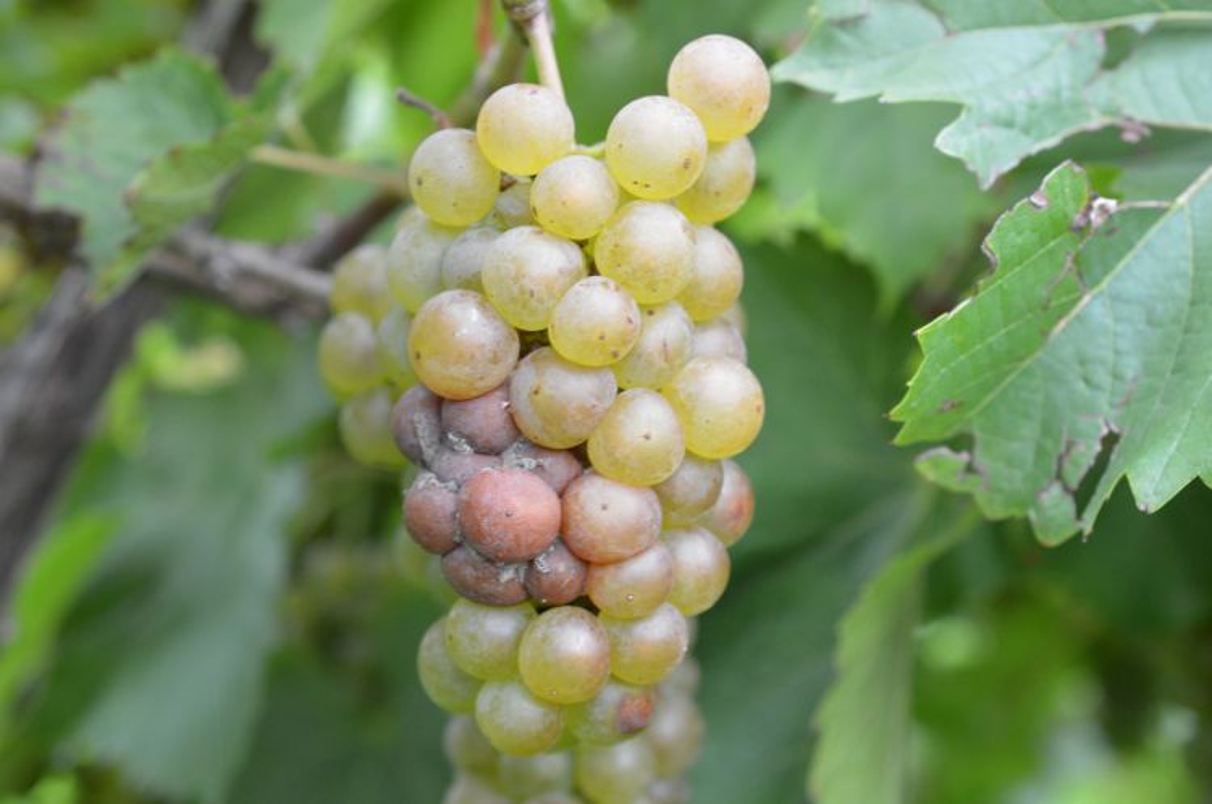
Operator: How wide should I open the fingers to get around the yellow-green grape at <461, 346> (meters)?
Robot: 0.015 meters
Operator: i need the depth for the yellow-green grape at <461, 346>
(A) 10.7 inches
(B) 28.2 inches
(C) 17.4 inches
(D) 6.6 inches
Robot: (A)
